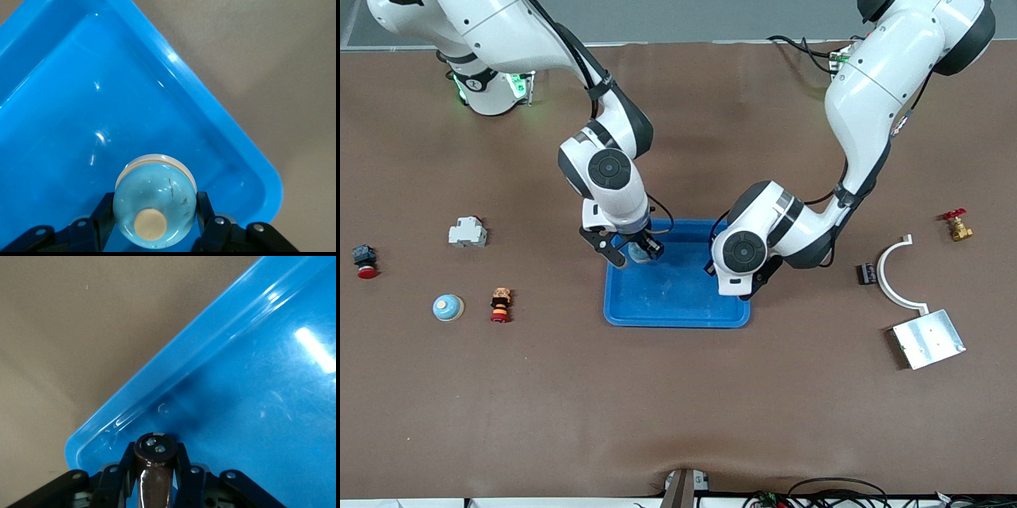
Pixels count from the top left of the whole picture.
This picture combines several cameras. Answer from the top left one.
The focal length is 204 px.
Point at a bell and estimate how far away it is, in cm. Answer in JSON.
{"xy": [155, 202], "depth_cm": 12.1}
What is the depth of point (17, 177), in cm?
20.6
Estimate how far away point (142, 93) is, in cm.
18.9
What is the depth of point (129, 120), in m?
0.193
